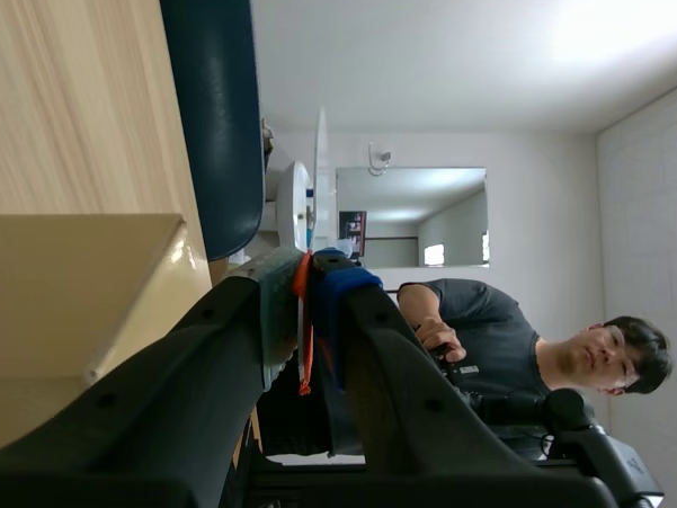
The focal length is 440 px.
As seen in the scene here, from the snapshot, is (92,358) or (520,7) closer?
(92,358)

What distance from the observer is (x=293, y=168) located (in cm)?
236.7

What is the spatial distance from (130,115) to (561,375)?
1.104m

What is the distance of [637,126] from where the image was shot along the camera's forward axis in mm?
2338

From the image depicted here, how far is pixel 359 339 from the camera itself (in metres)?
0.087

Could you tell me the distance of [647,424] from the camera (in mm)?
2298

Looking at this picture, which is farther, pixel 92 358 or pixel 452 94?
pixel 452 94

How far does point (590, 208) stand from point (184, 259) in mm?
2982

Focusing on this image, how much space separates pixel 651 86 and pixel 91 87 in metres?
2.545

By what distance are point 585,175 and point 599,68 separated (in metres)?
0.915

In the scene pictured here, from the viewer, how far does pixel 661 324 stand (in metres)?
2.189

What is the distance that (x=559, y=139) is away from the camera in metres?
2.701

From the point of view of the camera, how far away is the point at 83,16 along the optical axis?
12.02 inches

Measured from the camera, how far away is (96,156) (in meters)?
0.323

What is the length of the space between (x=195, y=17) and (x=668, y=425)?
2.719 meters

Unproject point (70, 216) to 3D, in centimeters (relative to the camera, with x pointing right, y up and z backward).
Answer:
(-12.4, 1.7, -20.4)

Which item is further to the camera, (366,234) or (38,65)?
(366,234)

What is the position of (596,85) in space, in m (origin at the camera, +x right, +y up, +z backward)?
(1.249, 0.819, -2.079)

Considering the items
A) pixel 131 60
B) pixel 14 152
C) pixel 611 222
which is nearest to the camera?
pixel 14 152

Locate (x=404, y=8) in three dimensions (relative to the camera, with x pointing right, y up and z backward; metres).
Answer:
(0.238, 0.882, -1.562)

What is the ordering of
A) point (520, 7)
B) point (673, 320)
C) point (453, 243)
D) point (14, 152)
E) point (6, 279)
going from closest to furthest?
1. point (6, 279)
2. point (14, 152)
3. point (520, 7)
4. point (673, 320)
5. point (453, 243)

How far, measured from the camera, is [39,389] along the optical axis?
0.130m

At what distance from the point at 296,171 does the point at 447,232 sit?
1.258 m
